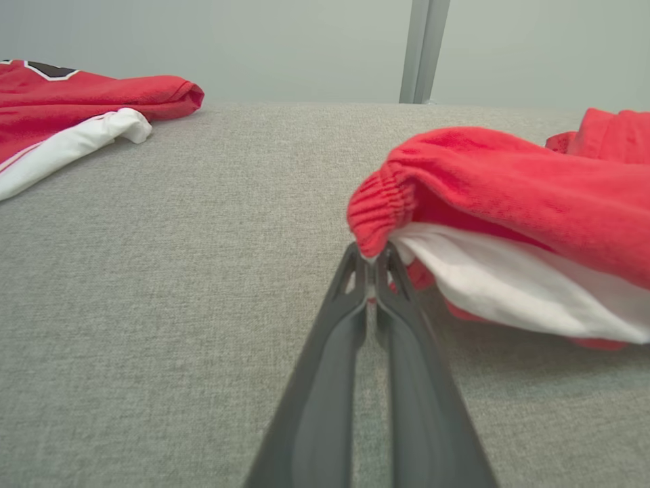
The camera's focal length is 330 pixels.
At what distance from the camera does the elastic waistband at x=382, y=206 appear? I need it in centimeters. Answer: Somewhere near 9.5 centimeters.
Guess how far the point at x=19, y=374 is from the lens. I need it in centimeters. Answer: 14.2 centimeters.
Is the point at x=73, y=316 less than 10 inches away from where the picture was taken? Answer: yes
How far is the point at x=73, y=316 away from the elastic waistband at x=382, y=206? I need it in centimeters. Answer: The distance is about 15.2 centimeters.
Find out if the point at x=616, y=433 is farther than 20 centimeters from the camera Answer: no
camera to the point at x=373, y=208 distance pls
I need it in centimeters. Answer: That's 9.5 centimeters.
